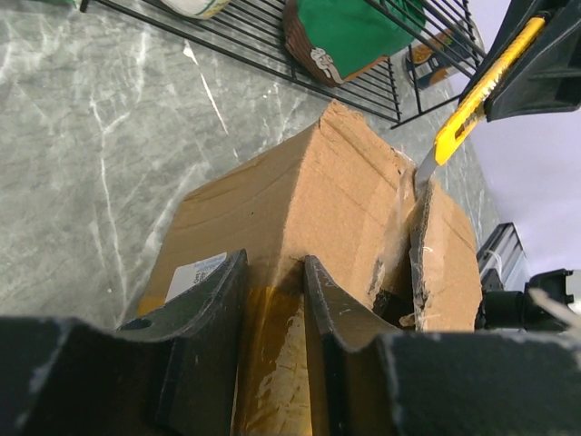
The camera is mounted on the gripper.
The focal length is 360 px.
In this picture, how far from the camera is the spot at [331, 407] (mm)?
About 61 mm

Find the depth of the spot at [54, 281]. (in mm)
About 236 mm

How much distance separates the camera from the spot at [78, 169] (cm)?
About 25.8 cm

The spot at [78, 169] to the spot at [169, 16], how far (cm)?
About 17.2 cm

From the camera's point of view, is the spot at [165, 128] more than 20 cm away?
Yes

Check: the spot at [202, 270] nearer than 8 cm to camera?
No

